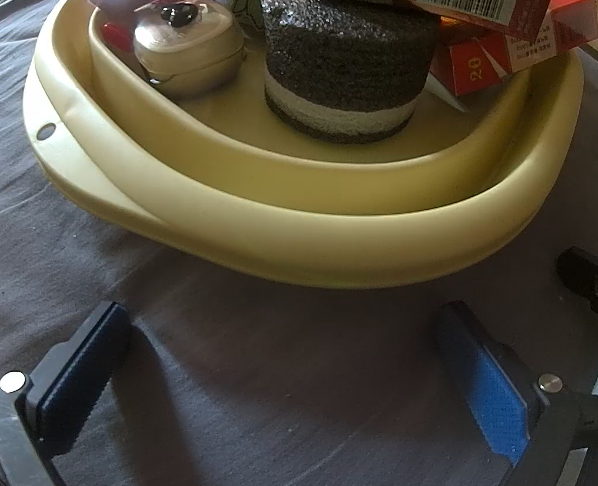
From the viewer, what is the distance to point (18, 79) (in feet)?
0.574

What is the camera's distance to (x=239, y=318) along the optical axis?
0.409 ft

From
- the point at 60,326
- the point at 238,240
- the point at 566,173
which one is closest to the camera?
the point at 238,240

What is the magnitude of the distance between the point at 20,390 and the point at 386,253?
9.1 centimetres

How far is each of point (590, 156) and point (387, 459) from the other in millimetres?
224

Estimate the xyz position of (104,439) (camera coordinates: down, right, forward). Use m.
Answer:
(0.070, -0.065, 0.099)

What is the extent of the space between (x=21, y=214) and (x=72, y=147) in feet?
0.257

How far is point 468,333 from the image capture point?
10.2cm

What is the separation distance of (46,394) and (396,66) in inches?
5.23

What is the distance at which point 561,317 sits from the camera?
0.426ft

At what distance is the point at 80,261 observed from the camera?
128 millimetres

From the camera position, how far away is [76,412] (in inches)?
2.97

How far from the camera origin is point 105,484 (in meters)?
0.091

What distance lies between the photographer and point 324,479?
0.329ft

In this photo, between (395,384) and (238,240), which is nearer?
(238,240)

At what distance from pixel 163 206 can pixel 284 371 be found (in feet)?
0.227

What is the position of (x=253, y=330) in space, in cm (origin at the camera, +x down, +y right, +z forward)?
(3.1, -1.5, 12.3)

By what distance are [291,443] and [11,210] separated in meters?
0.159

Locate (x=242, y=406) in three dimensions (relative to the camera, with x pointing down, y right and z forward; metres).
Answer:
(0.054, -0.018, 0.111)

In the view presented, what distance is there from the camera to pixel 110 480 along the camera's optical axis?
0.303ft

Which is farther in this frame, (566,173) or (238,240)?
(566,173)

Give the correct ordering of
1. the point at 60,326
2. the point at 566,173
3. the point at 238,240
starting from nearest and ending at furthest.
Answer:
the point at 238,240, the point at 60,326, the point at 566,173

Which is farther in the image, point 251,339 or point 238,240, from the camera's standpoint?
point 251,339
